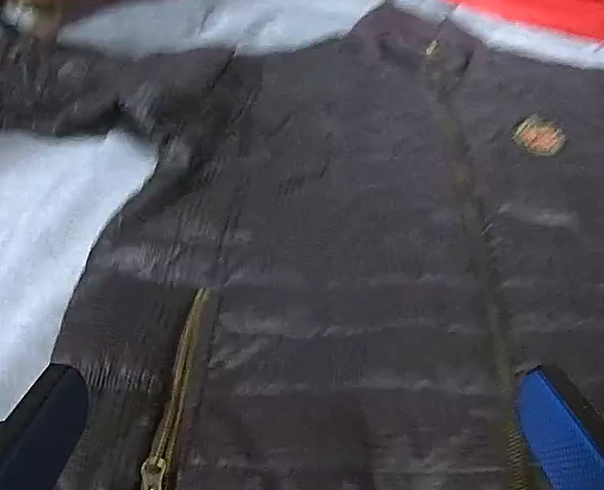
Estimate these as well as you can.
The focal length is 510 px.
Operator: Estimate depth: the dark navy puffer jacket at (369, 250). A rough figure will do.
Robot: Approx. 31 cm.
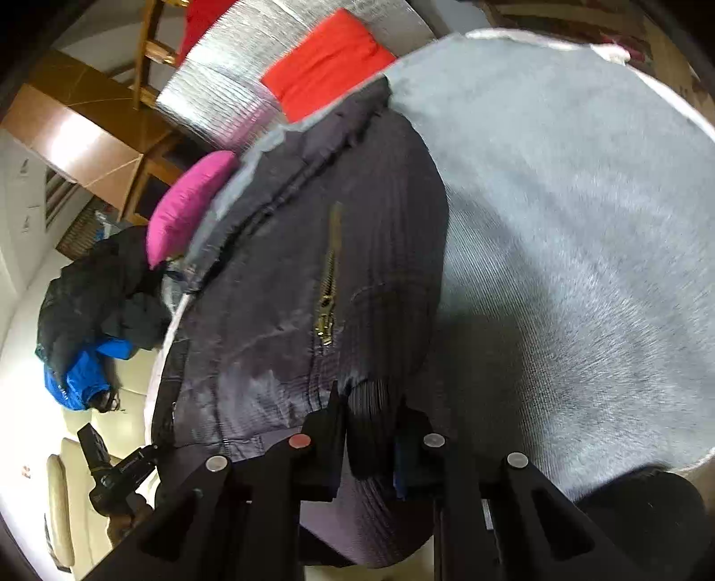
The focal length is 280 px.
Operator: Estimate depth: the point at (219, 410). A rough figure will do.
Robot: Approx. 22 cm.
